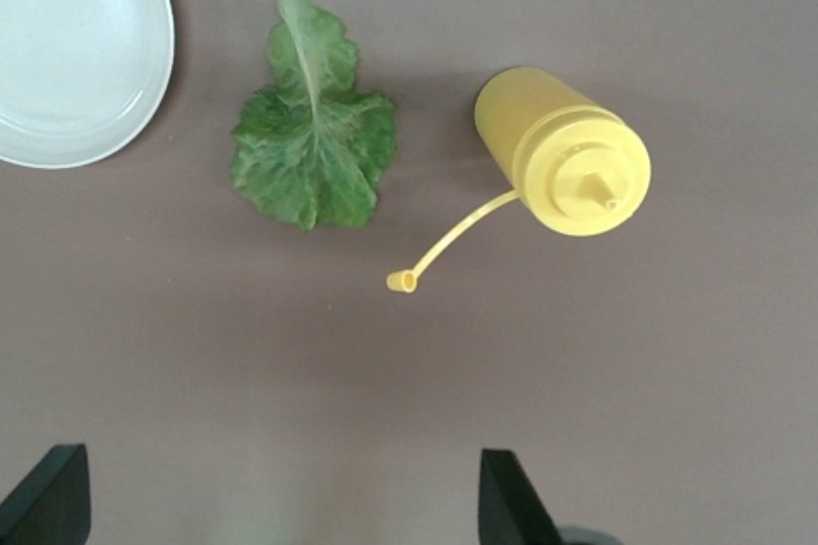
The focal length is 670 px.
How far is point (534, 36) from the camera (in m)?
0.46
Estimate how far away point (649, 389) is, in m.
0.56
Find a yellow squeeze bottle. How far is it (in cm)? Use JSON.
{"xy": [565, 149], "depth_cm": 31.8}
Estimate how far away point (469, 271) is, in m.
0.52
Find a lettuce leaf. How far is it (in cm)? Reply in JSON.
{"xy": [312, 134], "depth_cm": 47.1}
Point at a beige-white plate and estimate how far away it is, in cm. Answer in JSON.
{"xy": [28, 12], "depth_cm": 45.9}
